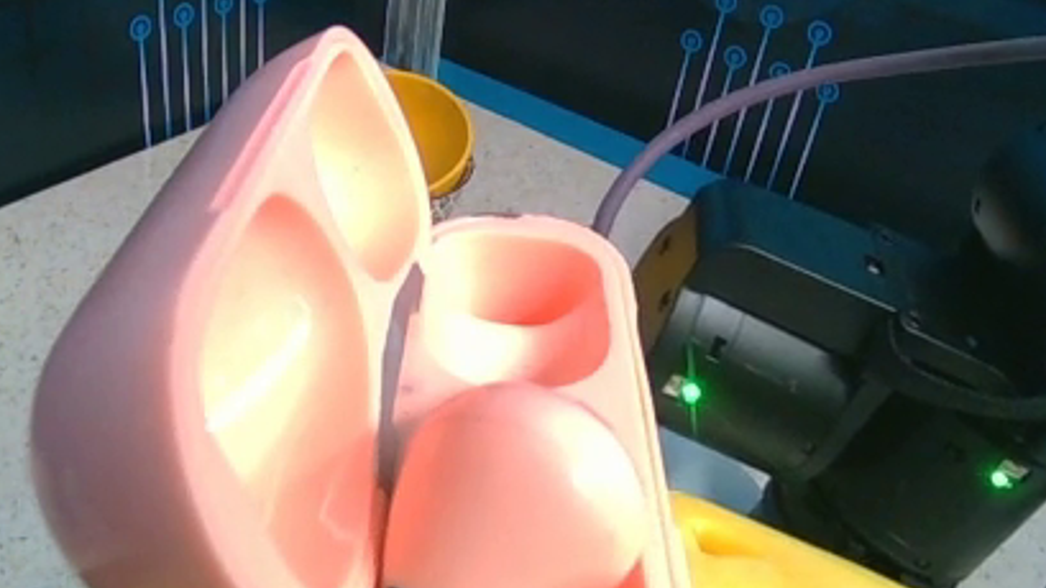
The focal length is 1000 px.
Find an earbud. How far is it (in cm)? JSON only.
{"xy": [517, 510], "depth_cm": 6.1}
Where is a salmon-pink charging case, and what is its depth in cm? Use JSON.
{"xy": [210, 394], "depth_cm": 5.5}
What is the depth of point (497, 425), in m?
0.063
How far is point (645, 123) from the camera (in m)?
0.820
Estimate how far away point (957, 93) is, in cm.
67.0
